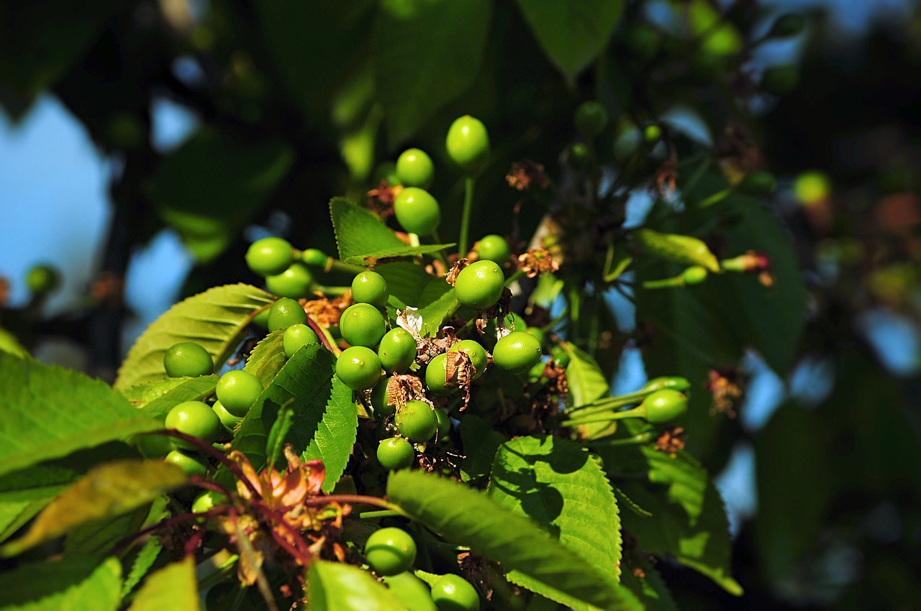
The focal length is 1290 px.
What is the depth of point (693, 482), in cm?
28.3
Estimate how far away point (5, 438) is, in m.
0.204
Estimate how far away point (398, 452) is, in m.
0.226
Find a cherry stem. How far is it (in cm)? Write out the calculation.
Location: (465, 216)
Endpoints: (461, 258), (470, 176)
Size in pixels = √((470 − 461)² + (258 − 176)²) = 82 px
Actual size ≈ 1.7 cm
Depth = focal length × actual size ÷ size in pixels = 1290 × 1.7 ÷ 82 = 26.7 cm
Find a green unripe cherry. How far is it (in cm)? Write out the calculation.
Location: (193, 423)
Endpoints: (166, 417), (223, 428)
Size in pixels = √((223 − 166)² + (428 − 417)²) = 58 px
Actual size ≈ 1.0 cm
Depth = focal length × actual size ÷ size in pixels = 1290 × 1.0 ÷ 58 = 22.2 cm
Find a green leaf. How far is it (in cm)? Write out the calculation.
Location: (197, 327)
Endpoints: (116, 380), (265, 292)
Size in pixels = √((265 − 116)² + (380 − 292)²) = 173 px
Actual size ≈ 3.7 cm
Depth = focal length × actual size ÷ size in pixels = 1290 × 3.7 ÷ 173 = 27.6 cm
